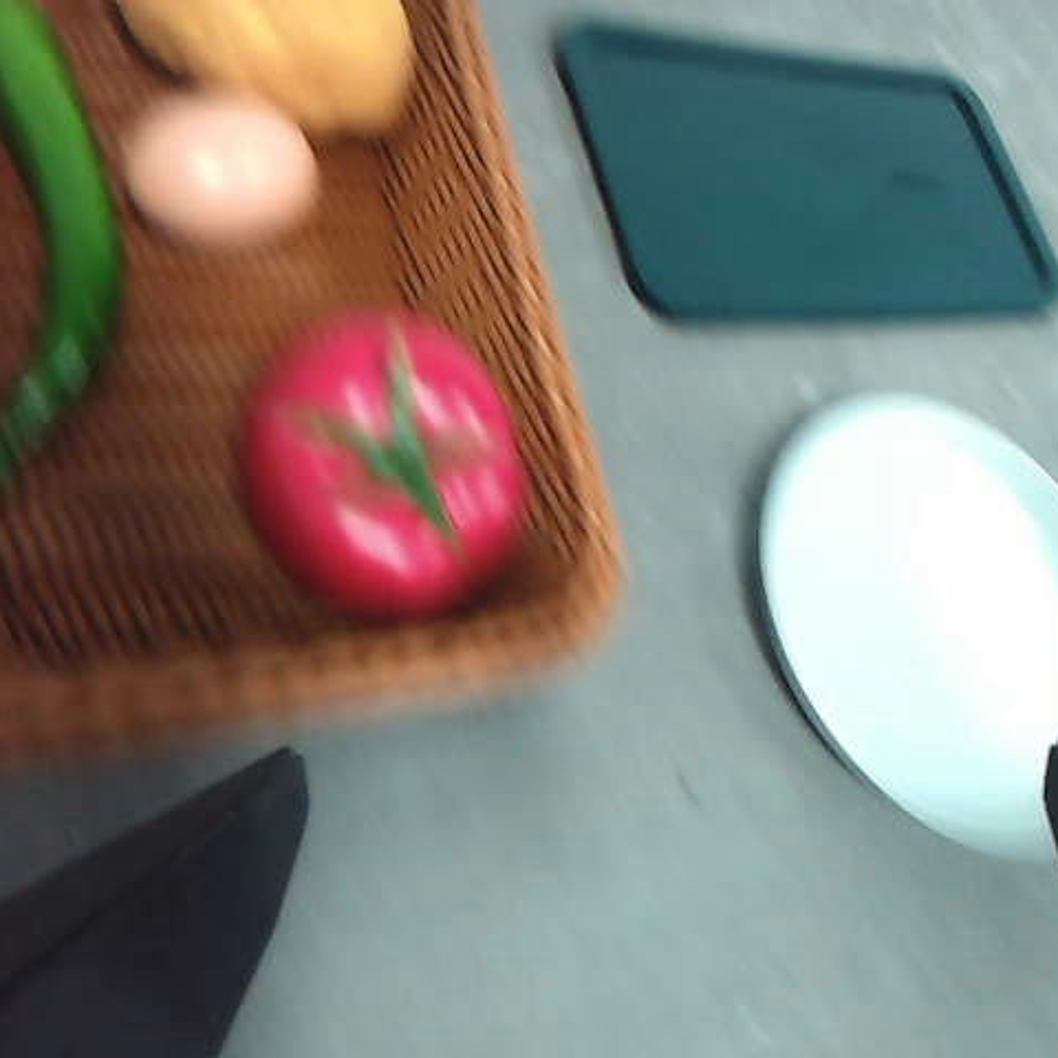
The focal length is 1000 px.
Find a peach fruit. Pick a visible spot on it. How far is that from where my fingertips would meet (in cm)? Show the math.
Where the fingertips would meet: pixel (688, 770), depth ≈ 12.3 cm
Peach fruit: pixel (221, 166), depth ≈ 32.2 cm
Forward = object depth - fingertip depth = 32.2 - 12.3 = 19.9 cm
Right of the fingertips ≈ -14.7 cm
Down from the fingertips ≈ -14.6 cm
Total distance = sqrt(forward^2 + right^2 + down^2) = sqrt(19.9^2 + (-14.7)^2 + (-14.6)^2) = 28.7 cm
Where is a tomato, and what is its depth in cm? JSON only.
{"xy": [380, 457], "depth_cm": 27.5}
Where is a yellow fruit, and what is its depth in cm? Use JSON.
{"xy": [278, 51], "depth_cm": 33.3}
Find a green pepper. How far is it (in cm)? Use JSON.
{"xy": [58, 245], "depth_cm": 29.9}
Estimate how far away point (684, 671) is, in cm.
37.0
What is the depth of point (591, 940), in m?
0.318
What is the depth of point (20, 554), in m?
0.288
